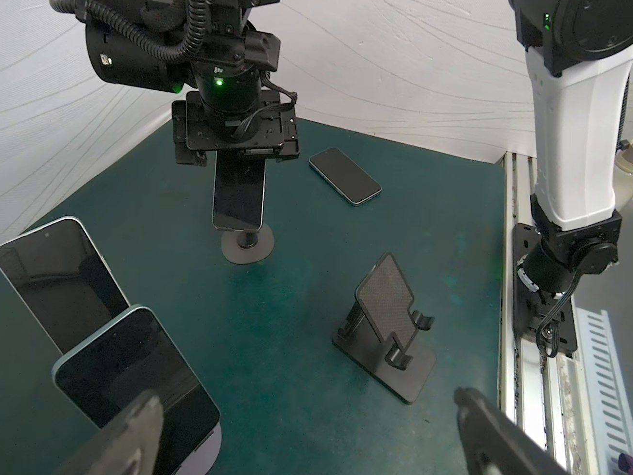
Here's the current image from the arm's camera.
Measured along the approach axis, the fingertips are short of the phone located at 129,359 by 11.0 cm.
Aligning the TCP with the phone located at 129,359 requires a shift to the left.
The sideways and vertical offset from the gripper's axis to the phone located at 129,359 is 13.3 cm to the left and 10.3 cm down.
